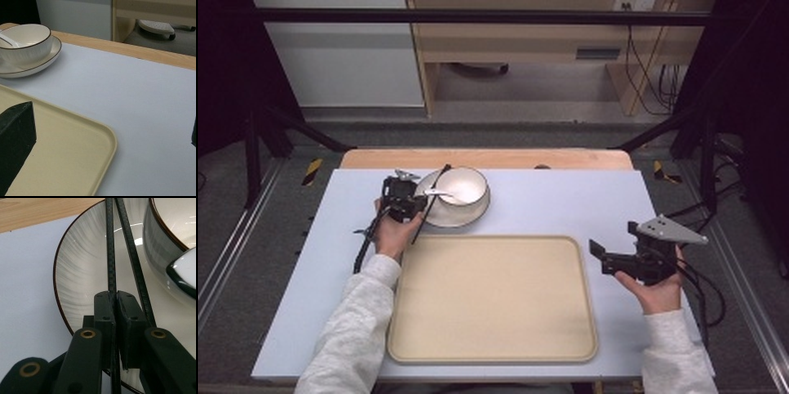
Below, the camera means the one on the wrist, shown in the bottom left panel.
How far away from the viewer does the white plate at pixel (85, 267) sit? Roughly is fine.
I'd say 15cm.
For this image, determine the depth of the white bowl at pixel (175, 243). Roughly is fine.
About 8cm from the camera.
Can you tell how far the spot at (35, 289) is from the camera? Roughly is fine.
Somewhere near 15cm.
